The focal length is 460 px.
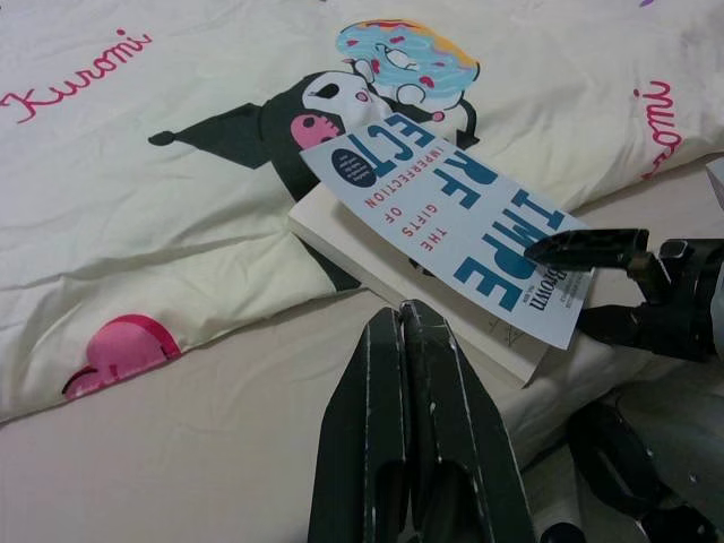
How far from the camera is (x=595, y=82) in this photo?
16.55 inches

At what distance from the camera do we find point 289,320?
1.026ft

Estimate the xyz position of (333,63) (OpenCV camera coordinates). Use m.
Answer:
(-0.033, -0.187, 0.407)

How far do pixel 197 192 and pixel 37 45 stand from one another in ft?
0.76

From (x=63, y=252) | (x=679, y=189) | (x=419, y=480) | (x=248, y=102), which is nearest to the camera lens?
(x=419, y=480)

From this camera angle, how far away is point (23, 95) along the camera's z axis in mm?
355

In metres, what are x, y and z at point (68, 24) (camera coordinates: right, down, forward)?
(-0.268, -0.224, 0.409)

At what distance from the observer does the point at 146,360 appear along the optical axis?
0.28 m

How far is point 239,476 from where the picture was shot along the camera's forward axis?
0.860 ft

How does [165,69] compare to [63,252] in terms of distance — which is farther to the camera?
[165,69]

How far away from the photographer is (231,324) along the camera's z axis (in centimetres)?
29.8

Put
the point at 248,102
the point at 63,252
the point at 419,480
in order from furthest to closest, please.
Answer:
the point at 248,102
the point at 63,252
the point at 419,480

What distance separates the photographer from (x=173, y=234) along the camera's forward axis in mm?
296

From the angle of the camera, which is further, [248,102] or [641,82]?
[641,82]

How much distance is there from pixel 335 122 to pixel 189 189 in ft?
0.41

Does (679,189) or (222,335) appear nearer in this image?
(222,335)

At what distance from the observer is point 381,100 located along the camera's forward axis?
391 mm

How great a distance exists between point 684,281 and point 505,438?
0.775 ft

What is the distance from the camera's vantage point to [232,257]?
1.014ft

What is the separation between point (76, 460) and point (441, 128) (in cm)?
34.5

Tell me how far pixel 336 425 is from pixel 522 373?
0.25m

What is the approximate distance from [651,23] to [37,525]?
2.040 ft

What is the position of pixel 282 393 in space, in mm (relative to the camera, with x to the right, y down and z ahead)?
(-55, 72, 288)
